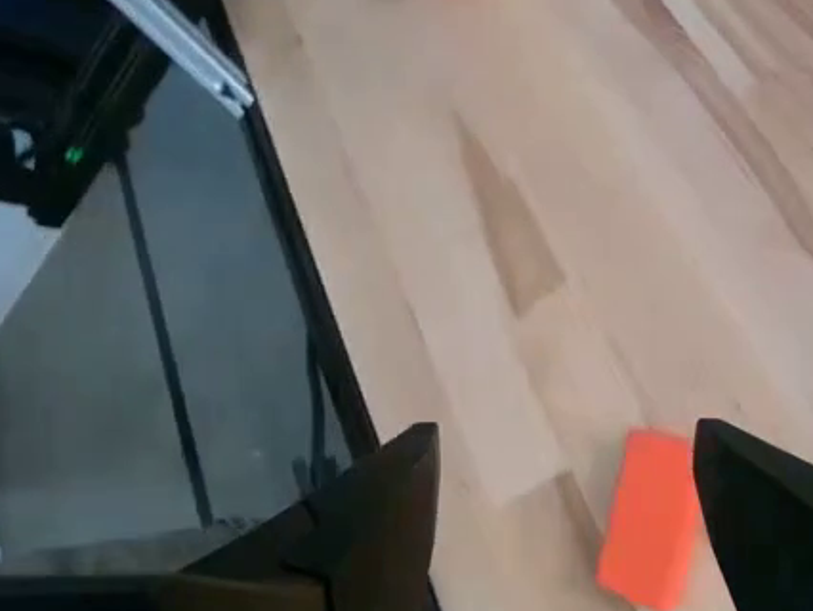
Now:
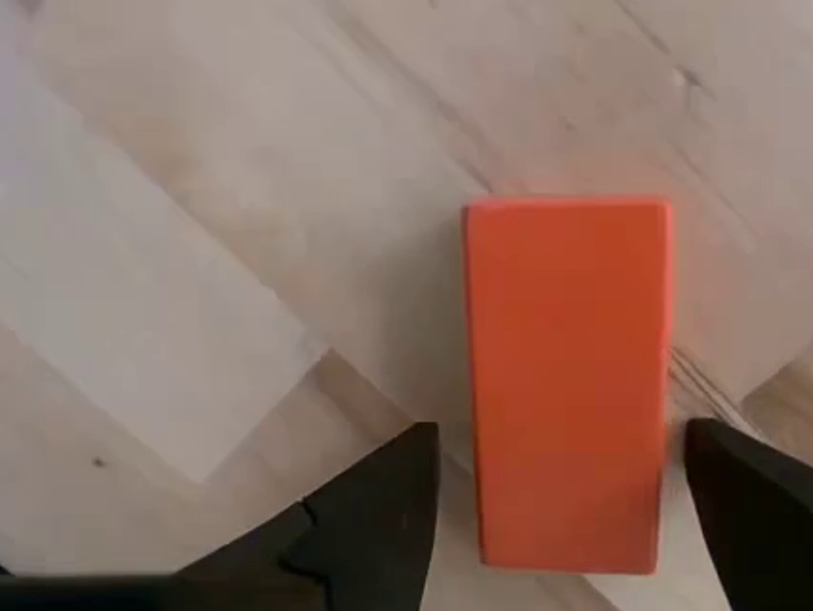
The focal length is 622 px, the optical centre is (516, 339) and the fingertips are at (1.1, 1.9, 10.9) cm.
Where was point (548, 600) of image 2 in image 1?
out of view
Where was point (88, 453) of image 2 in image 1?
[460, 477]
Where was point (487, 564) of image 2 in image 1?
[599, 591]
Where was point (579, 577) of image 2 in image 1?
out of view
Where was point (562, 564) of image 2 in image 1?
[631, 594]
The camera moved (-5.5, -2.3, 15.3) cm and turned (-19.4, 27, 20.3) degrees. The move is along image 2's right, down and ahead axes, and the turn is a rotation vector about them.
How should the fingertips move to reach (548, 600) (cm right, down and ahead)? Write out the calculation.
Match in image 1: out of view, so can't triangulate
Estimated depth ≈ 10.6 cm
Right of the camera = (x − centre x) × depth ÷ focal length = (548 − 516) × 10.6 ÷ 622 = 0.5 cm
Down from the camera = (y − centre y) × depth ÷ focal length = (600 − 339) × 10.6 ÷ 622 = 4.4 cm
Offset = (right, down, depth) − fingertips = (0.5, 4.4, 10.6) − (1.1, 1.9, 10.9) = (-0.6, 2.5, -0.3) cm
Is that point where the fingertips would close? no
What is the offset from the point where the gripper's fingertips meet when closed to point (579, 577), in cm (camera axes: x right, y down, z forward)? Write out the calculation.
Match in image 1: out of view, so can't triangulate
Estimated depth ≈ 10.4 cm
Right of the camera = (x − centre x) × depth ÷ focal length = (579 − 516) × 10.4 ÷ 622 = 1.1 cm
Down from the camera = (y − centre y) × depth ÷ focal length = (577 − 339) × 10.4 ÷ 622 = 4.0 cm
Offset = (right, down, depth) − fingertips = (1.1, 4.0, 10.4) − (1.1, 1.9, 10.9) = (0.0, 2.1, -0.5) cm
Is that point where the fingertips would close? no
